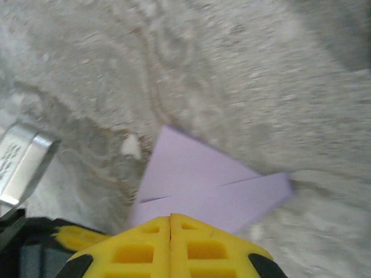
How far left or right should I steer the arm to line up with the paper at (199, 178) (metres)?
0.018 m right
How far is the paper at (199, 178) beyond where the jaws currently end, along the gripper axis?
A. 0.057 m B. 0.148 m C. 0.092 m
A. 0.057 m
